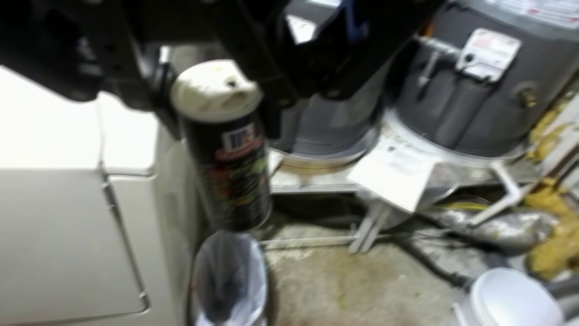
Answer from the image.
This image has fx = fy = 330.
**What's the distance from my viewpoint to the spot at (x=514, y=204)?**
115.7 cm

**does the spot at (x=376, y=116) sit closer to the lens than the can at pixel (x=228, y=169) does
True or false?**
false

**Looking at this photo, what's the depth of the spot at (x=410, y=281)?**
126.2 cm

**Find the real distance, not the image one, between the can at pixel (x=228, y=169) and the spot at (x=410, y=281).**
129.9 cm

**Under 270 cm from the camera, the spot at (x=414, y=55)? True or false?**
true

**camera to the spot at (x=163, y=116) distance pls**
13.9 cm

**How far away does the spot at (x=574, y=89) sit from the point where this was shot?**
106.2 cm

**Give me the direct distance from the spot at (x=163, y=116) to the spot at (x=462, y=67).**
98.3 cm

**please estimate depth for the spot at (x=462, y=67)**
92.4 cm

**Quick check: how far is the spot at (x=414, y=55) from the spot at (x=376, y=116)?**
23.6 cm

